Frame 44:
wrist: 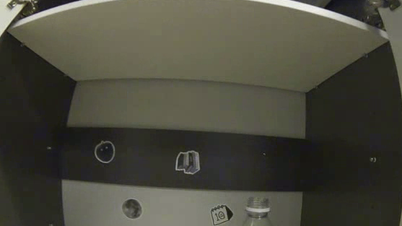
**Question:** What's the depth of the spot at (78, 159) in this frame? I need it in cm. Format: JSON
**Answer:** {"answer_cm": 41.6}

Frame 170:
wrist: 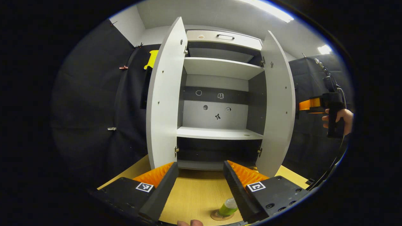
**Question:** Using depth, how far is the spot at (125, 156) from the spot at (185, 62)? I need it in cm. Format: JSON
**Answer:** {"answer_cm": 116.2}

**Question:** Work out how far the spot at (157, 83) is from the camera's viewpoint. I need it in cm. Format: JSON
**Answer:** {"answer_cm": 23.7}

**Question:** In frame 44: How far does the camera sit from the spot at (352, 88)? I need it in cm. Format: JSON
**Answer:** {"answer_cm": 28.6}

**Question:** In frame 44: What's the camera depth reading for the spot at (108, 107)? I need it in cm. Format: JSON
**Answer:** {"answer_cm": 45.0}

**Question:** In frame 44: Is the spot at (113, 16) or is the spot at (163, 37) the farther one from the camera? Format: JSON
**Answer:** {"answer": "spot at (163, 37)"}

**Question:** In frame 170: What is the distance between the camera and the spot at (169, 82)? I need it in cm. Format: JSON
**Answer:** {"answer_cm": 32.6}

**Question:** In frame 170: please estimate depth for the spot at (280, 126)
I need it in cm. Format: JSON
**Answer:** {"answer_cm": 34.2}

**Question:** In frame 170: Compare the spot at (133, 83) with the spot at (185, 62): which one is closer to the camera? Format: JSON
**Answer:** {"answer": "spot at (185, 62)"}

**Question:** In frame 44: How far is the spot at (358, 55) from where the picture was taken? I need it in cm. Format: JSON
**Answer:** {"answer_cm": 27.4}

